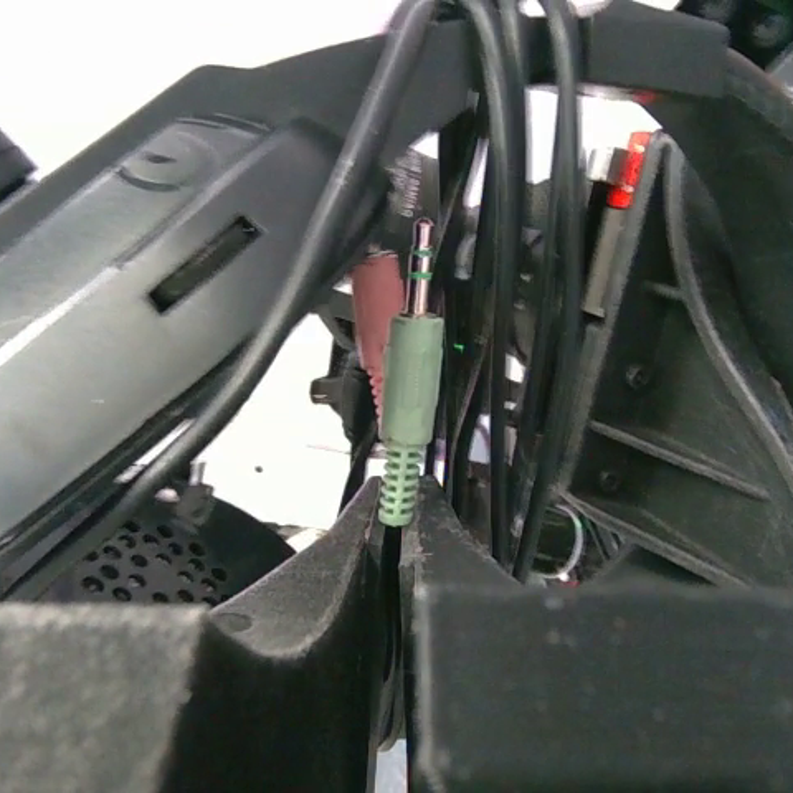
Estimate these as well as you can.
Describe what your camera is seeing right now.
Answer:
Two dark gripper fingers in the foreground hold a cable with a light green audio plug pointing upward. Behind it are a pinkish-red connector, several black cables and dark plastic parts. The background beyond them is bright white.
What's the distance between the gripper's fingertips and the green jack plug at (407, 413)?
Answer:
3.4 centimeters.
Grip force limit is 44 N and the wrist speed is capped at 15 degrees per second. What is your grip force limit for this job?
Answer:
44 N
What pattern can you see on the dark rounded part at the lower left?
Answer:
Rows of small round holes
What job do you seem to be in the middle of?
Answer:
Handling an audio cable
